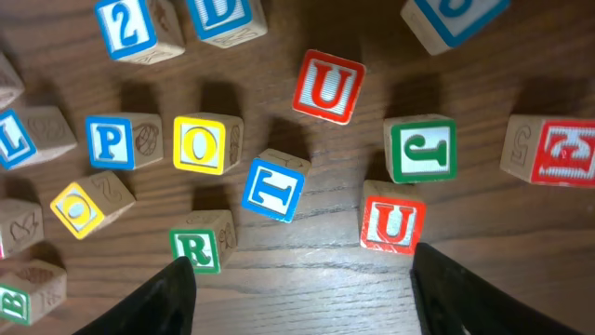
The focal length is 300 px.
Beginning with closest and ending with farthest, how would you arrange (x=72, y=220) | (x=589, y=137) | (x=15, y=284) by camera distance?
(x=589, y=137), (x=72, y=220), (x=15, y=284)

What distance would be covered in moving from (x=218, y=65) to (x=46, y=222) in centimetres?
19.0

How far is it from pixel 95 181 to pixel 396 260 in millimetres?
202

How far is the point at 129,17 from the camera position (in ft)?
0.511

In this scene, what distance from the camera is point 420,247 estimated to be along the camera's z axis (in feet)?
0.296

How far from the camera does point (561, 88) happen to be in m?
0.157

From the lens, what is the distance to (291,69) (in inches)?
6.99

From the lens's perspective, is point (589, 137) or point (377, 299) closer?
point (589, 137)

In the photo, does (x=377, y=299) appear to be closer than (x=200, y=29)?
No

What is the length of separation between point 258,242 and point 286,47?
0.127 metres

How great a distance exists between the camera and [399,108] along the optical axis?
6.80 inches

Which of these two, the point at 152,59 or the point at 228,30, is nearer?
the point at 228,30

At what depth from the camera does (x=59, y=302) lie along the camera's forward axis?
9.66 inches

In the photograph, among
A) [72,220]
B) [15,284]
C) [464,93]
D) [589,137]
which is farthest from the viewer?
[15,284]

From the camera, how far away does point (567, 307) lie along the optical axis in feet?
0.600

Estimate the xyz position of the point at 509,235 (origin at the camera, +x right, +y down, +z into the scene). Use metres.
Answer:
(0.129, 0.042, 0.179)

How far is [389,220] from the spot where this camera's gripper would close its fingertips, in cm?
8.0

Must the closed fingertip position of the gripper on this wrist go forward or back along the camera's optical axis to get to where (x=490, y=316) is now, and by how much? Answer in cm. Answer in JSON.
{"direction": "back", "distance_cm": 3.6}

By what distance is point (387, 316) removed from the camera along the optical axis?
0.205m

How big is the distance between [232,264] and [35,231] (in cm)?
15.7

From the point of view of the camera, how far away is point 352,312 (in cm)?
20.8

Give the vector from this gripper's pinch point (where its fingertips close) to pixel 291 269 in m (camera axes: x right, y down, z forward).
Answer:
(-0.002, 0.036, 0.114)

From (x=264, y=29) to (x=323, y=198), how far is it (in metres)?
0.106

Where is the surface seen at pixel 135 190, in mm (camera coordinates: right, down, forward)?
(-114, 17, 215)

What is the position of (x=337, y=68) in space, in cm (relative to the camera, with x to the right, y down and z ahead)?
(2.0, -4.7, 14.5)

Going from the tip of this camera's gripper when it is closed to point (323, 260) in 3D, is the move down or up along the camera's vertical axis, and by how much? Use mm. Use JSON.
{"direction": "down", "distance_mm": 28}

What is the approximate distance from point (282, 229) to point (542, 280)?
0.534 feet
